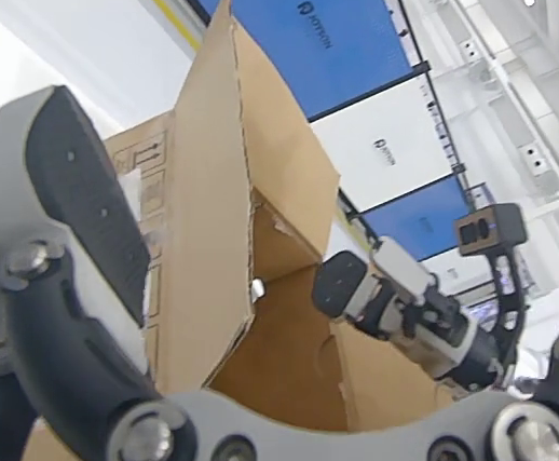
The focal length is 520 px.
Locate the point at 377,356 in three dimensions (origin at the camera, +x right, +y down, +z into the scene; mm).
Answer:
(107, 135, 598)

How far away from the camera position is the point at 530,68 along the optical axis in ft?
28.323

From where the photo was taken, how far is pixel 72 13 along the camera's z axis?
5.982 ft

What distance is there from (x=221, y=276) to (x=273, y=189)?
283mm

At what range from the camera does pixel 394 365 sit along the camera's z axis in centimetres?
59.4

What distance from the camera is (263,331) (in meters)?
0.650

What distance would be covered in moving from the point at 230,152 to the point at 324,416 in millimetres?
367

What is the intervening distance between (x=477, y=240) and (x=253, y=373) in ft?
1.019

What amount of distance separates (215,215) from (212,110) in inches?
3.21

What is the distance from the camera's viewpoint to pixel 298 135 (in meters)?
0.585

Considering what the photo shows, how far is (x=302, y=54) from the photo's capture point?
305.3cm

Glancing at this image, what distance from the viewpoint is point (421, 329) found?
1.329 ft

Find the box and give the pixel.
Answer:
(245,197)

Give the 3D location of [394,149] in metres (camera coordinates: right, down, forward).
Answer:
(0.891, -0.608, 3.941)

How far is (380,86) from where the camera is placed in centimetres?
333.9
